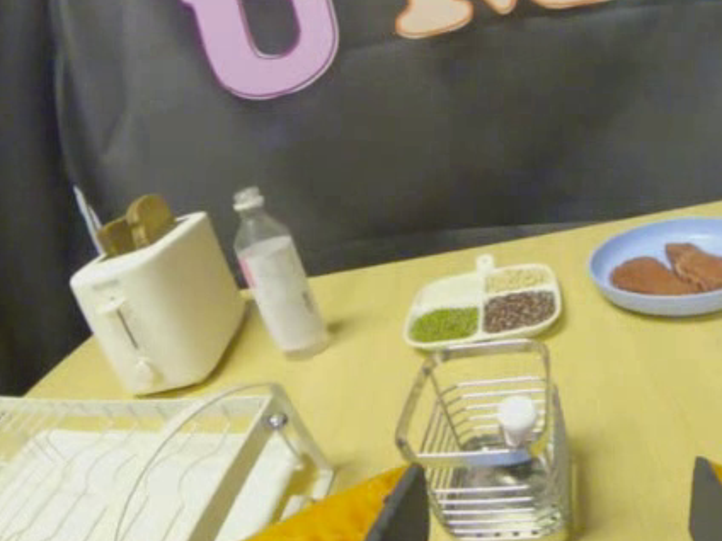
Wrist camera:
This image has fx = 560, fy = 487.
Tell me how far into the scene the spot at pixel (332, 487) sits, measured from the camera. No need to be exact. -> 38 centimeters
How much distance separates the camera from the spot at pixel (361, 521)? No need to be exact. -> 12 centimeters
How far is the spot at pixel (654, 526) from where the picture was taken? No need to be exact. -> 25 centimeters
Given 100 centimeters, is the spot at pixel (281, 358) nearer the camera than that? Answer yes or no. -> yes
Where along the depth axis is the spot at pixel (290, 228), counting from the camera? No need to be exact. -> 98 centimeters
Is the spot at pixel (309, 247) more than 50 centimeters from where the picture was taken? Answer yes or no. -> yes
